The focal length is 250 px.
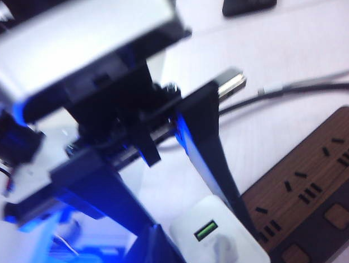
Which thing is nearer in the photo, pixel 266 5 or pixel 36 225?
pixel 36 225

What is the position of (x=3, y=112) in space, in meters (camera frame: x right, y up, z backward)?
(-0.227, 0.025, -0.340)

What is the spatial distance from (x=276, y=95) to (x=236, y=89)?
0.423 ft

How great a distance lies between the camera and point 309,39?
0.326 m

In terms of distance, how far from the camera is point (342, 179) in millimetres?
195

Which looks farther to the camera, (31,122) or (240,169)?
(240,169)

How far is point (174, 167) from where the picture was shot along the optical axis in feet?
0.969

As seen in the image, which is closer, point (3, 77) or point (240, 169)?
point (3, 77)

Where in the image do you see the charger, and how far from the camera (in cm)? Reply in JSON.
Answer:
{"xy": [218, 240], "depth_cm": 12.2}

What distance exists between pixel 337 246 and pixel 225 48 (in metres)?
0.290

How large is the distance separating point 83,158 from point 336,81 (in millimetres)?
274

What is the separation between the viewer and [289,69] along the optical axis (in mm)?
312

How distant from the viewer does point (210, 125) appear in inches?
5.88

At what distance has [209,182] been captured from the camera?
0.157 metres

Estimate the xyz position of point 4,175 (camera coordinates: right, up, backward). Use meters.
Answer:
(-0.270, -0.069, -0.408)

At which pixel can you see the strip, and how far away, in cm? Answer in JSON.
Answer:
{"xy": [313, 204], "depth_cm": 19.3}

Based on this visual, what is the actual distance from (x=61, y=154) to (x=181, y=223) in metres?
0.301

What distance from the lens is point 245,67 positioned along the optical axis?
34.3 cm

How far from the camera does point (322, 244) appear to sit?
17.7 cm
